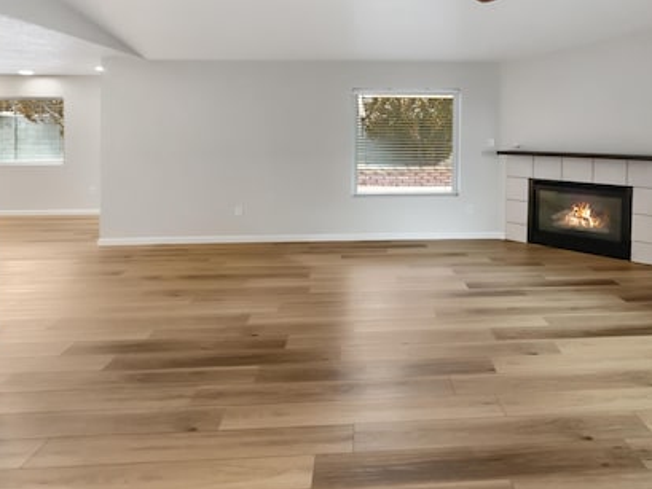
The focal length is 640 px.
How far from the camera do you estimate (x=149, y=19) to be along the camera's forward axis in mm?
6351

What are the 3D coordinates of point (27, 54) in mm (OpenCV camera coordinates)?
(-3459, -2206, 8094)

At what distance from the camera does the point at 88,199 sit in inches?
457

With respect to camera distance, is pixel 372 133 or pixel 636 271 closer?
pixel 636 271

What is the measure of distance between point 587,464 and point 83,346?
3.00 meters

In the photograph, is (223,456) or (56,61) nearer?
(223,456)

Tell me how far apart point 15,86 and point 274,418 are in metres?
10.4

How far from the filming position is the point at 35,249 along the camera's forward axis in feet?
26.0

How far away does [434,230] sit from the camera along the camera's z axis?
8.29 meters

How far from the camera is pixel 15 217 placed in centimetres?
1124

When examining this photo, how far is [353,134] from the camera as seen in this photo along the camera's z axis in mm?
8284

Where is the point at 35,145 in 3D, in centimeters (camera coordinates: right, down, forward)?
(-490, -166, 1167)

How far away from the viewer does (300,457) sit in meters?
2.46

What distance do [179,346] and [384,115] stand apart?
5138 millimetres

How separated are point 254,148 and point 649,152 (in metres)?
4.61

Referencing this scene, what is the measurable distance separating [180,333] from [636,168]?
4.75 m

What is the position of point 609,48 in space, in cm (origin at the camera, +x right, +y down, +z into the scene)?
(298, -206, 662)

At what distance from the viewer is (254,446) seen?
2583 mm

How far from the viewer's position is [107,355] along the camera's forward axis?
385 cm

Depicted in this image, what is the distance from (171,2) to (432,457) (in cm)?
481

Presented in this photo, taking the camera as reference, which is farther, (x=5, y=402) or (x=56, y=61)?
(x=56, y=61)

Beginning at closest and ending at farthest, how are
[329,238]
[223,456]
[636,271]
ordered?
[223,456] → [636,271] → [329,238]

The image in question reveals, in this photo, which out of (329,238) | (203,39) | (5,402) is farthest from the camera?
(329,238)
